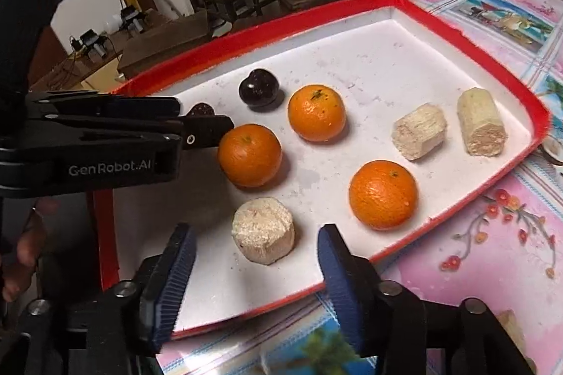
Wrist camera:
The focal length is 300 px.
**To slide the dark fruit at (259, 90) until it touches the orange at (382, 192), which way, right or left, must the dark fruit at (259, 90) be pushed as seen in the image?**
right

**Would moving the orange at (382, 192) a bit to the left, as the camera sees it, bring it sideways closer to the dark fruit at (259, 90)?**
yes

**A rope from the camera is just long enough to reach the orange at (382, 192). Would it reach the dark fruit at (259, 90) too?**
no

